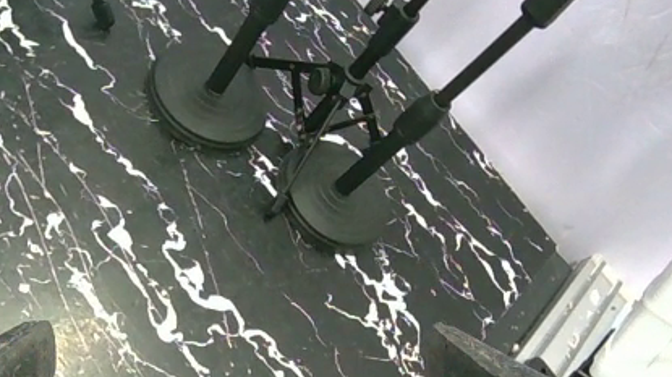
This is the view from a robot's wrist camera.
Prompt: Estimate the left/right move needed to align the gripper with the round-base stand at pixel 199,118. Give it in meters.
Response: 0.038 m to the left.

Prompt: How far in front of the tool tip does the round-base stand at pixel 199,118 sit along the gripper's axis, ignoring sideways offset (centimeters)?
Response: 34.5 cm.

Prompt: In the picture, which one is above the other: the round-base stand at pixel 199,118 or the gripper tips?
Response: The round-base stand at pixel 199,118.

